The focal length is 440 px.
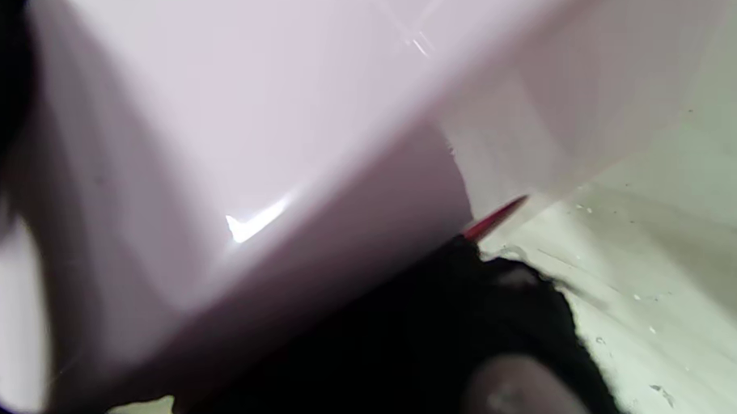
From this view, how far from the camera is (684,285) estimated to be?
0.630ft

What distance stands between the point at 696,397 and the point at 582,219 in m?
0.097

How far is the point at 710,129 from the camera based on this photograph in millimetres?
163

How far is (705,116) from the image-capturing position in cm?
16.4

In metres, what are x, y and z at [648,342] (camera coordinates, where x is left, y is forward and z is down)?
(-0.134, 0.223, 0.065)

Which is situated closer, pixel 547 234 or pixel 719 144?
pixel 719 144

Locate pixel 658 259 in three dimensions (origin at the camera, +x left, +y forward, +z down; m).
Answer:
(-0.127, 0.204, 0.023)

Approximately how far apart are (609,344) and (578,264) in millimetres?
47

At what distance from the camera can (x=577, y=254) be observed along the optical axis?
271 millimetres

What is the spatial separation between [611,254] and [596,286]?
2.9cm

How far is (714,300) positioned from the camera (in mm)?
178

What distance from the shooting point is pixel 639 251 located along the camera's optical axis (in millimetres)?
215

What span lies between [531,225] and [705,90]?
0.172 meters

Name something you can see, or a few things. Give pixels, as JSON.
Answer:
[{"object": "tissue box", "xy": [277, 82]}, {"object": "thin red strip", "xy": [497, 220]}]

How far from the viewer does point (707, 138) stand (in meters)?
0.166

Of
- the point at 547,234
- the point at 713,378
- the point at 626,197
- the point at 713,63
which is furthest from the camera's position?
the point at 547,234

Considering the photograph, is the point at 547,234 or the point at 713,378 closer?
the point at 713,378

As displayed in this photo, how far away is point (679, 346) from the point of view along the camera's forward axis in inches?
7.95
